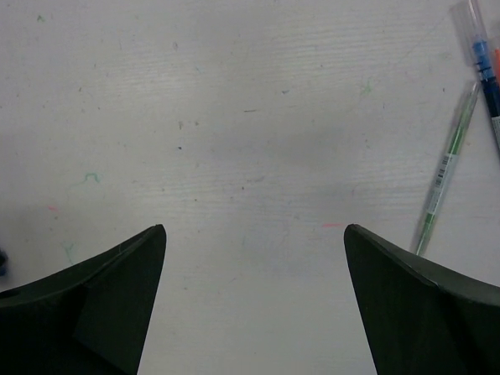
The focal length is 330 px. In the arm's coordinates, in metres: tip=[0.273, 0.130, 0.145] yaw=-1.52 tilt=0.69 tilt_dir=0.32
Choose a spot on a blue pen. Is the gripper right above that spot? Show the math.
Blue pen: pixel (466, 12)
Where the gripper would land: (290, 167)
Offset right in the image ~ 0.120 m
Offset up in the image ~ 0.115 m
Image right, in the arm's axes = (cos(yaw), sin(yaw)) = (cos(-1.52), sin(-1.52)) = (0.051, -0.999)
Image up, in the arm's axes = (-sin(yaw), cos(yaw)) = (0.999, 0.051)
Move = offset right * image right + offset up * image up = 0.120 * (0.051, -0.999) + 0.115 * (0.999, 0.051) = (0.121, -0.114) m
Goal = tip + move = (0.273, 0.130) + (0.121, -0.114) = (0.394, 0.016) m
Distance to move = sqrt(0.121**2 + (-0.114)**2) = 0.166 m
Lined up (within 0.02 m)? 0.166 >= 0.02, so no
